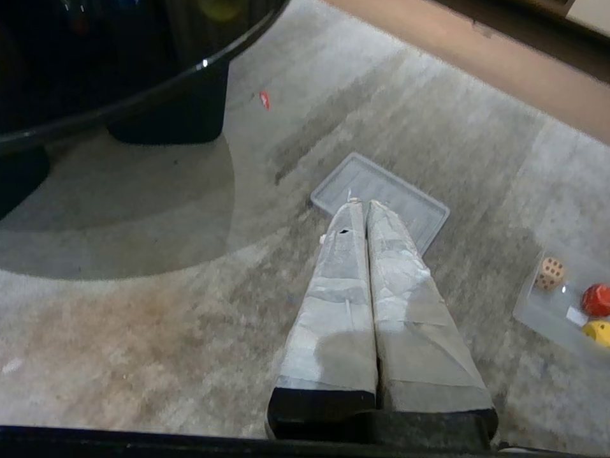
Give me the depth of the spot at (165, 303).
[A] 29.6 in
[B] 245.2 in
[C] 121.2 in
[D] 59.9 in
[A]
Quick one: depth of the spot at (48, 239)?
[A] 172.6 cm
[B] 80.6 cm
[B]
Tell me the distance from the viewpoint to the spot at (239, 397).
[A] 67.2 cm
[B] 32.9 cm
[A]
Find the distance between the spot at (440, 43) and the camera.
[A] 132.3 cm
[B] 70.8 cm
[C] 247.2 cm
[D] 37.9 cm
[A]
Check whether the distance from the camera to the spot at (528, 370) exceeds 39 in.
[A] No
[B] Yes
[A]
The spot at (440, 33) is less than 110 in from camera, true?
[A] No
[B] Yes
[B]
